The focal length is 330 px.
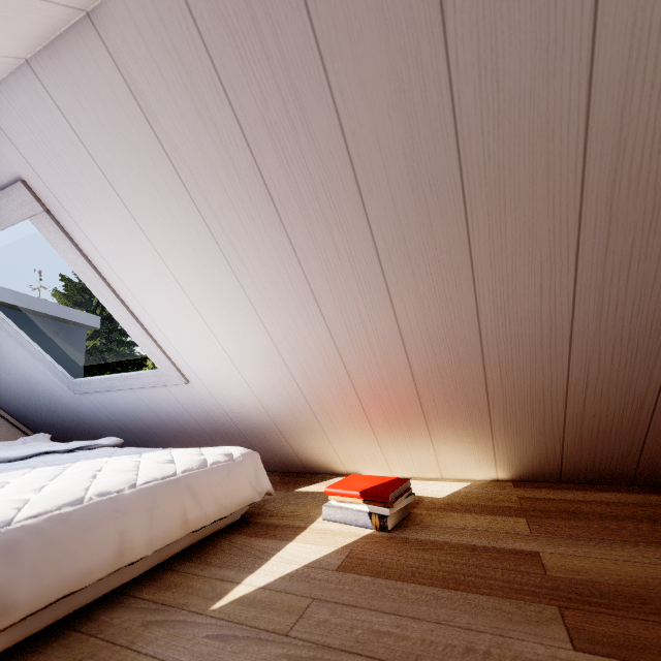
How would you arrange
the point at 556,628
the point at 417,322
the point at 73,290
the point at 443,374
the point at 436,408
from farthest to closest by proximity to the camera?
the point at 73,290, the point at 436,408, the point at 443,374, the point at 417,322, the point at 556,628

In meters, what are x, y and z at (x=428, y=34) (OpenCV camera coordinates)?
(0.18, -0.56, 0.62)

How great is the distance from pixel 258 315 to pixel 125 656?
87 cm

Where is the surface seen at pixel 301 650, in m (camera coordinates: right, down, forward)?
(-0.05, 0.54, 0.56)

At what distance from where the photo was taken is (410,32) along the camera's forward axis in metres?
0.63

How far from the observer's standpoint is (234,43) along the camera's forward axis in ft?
2.30

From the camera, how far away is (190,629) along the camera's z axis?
0.63m

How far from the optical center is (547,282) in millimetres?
867

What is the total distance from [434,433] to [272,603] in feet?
2.89

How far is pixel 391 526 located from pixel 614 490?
0.92 meters

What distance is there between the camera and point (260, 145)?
2.67ft

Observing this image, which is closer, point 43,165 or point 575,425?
point 43,165

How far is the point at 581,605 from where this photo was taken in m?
0.63

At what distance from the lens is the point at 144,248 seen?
3.61 ft

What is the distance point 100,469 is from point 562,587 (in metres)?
1.20

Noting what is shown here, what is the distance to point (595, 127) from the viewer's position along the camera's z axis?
0.65 m

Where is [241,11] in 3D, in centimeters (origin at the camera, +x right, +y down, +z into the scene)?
(-18, -64, 66)

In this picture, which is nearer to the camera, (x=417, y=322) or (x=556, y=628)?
(x=556, y=628)

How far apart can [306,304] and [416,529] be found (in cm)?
78

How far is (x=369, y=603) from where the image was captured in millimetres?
672

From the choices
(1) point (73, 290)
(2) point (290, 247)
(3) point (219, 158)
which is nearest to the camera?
(3) point (219, 158)

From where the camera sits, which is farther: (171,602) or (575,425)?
(575,425)

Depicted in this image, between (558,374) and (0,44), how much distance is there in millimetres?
1666
